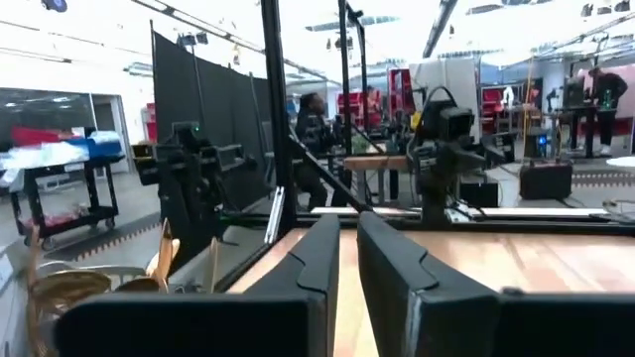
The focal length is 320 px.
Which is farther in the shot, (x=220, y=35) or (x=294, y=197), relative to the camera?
(x=220, y=35)

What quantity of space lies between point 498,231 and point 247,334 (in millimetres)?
775

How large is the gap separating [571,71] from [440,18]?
2031 millimetres

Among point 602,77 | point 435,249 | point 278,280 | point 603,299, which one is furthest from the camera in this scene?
point 602,77

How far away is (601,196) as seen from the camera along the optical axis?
3.362m

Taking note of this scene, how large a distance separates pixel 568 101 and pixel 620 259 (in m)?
5.324

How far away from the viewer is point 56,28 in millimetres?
3700

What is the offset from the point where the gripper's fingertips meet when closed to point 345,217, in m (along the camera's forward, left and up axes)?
(0.708, -0.062, -0.081)

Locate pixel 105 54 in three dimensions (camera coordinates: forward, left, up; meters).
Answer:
(4.065, 2.680, 1.574)

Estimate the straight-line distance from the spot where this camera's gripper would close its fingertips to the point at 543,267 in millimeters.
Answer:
570

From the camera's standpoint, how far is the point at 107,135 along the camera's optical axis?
4101 mm

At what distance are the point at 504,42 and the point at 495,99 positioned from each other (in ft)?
2.820

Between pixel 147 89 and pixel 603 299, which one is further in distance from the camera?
pixel 147 89

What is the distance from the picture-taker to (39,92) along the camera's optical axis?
11.894 ft

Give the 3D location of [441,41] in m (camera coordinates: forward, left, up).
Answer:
(5.067, -1.958, 2.159)

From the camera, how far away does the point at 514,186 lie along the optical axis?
3808 millimetres

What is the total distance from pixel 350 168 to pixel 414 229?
1.358 m

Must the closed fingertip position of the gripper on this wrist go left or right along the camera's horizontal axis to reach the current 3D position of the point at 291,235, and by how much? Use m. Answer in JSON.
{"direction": "left", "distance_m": 0.072}

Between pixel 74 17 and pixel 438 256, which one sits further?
pixel 74 17

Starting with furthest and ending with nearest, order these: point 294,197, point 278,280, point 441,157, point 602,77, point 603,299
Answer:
point 602,77 > point 294,197 > point 441,157 > point 278,280 > point 603,299

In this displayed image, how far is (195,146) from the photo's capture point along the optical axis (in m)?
0.807

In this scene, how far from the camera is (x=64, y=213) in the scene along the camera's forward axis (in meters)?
3.690

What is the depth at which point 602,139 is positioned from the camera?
445.4 cm

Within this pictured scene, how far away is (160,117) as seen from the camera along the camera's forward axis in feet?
7.040

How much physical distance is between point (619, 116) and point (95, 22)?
6965mm

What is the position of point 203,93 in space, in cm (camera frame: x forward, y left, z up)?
(294.9, 103.3, 77.2)

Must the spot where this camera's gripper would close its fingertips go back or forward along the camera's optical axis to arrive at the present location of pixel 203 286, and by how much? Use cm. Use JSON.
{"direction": "forward", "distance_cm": 41.5}
